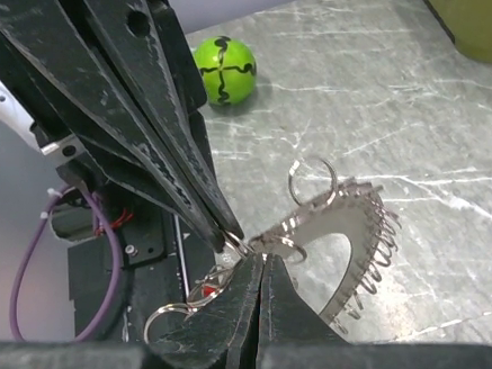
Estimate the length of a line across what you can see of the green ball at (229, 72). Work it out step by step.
Physical span ≈ 7.9 cm
Edge pixels: (216, 37), (240, 101)
Span in the image = √((240 - 216)² + (101 - 37)²) = 68 px
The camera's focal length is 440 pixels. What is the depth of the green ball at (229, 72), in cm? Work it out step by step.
Depth = focal length · physical span / span in the image = 440 · 7.9 / 68 = 51.1 cm
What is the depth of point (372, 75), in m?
0.56
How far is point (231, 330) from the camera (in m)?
0.08
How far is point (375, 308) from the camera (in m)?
0.42
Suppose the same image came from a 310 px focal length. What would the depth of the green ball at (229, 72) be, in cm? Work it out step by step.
Depth = focal length · physical span / span in the image = 310 · 7.9 / 68 = 36.0 cm
